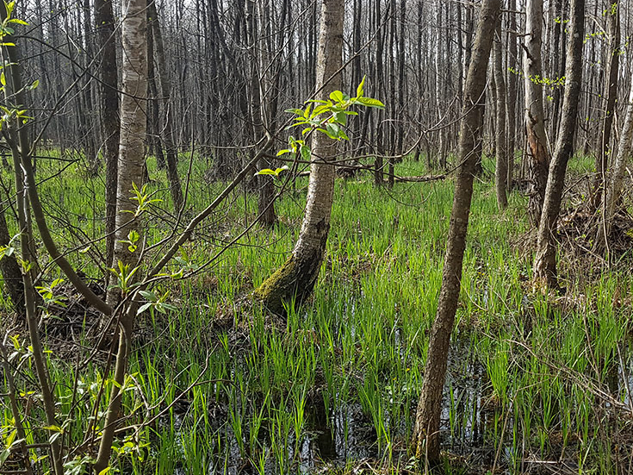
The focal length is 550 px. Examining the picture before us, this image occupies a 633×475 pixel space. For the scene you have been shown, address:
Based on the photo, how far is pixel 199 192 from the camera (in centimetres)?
998

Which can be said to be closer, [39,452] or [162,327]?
[39,452]

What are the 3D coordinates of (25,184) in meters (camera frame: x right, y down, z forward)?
(-0.85, -0.15, 1.71)

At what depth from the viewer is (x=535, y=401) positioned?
3402mm

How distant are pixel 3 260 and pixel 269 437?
105 inches

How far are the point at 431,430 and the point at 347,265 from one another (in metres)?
3.52

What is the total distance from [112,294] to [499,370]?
251 cm

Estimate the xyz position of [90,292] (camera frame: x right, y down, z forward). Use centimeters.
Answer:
(-65, 16, 165)

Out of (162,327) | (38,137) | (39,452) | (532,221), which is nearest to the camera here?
(38,137)

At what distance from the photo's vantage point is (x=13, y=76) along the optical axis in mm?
1678

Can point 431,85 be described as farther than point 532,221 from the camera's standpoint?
Yes

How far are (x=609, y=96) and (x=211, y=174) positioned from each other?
300 inches

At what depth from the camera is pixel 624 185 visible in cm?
648

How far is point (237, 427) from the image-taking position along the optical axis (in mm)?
3072

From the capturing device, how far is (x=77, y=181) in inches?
505

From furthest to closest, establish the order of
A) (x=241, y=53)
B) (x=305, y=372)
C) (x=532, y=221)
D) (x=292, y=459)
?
(x=241, y=53) > (x=532, y=221) > (x=305, y=372) > (x=292, y=459)

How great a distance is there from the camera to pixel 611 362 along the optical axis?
3689 mm

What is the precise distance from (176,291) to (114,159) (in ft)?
4.29

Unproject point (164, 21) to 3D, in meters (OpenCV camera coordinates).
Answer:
(-7.65, -11.07, 28.94)

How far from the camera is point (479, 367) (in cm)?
402

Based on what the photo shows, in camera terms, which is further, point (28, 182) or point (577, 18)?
point (577, 18)

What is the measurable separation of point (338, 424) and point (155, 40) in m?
9.46

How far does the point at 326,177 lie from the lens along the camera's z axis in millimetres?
4571
